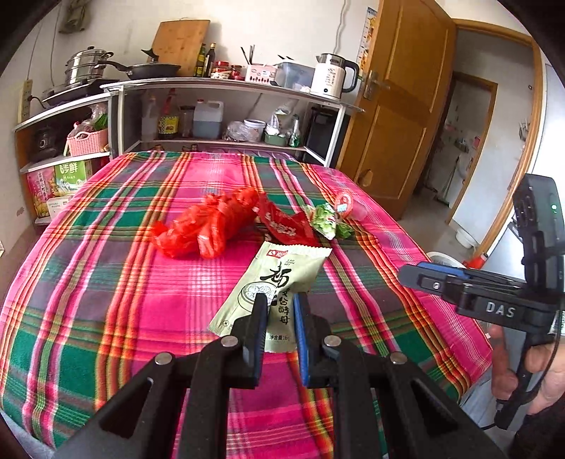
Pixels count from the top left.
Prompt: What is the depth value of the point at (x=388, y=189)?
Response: Estimated at 138.4 centimetres.

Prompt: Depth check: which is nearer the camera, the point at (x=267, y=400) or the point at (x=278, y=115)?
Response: the point at (x=267, y=400)

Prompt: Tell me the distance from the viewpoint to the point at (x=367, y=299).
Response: 20.6 centimetres from the camera.

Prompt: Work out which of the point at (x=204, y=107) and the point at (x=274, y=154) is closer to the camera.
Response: Pretty sure it's the point at (x=204, y=107).

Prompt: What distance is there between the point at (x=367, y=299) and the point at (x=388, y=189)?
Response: Close to 143.5 centimetres.

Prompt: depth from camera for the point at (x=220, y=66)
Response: Around 87.4 centimetres.

